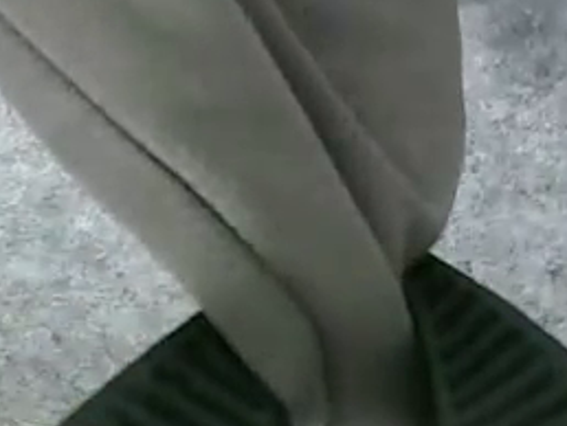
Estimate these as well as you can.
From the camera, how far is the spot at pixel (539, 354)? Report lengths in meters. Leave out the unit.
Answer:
0.108
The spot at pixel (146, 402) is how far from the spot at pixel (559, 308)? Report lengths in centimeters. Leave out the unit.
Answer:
14.3
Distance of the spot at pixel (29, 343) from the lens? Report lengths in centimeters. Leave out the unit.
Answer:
25.2
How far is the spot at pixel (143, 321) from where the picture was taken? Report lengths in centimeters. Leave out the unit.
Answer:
24.4
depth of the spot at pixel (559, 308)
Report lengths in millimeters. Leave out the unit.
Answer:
225
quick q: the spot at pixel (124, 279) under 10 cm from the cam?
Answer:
no
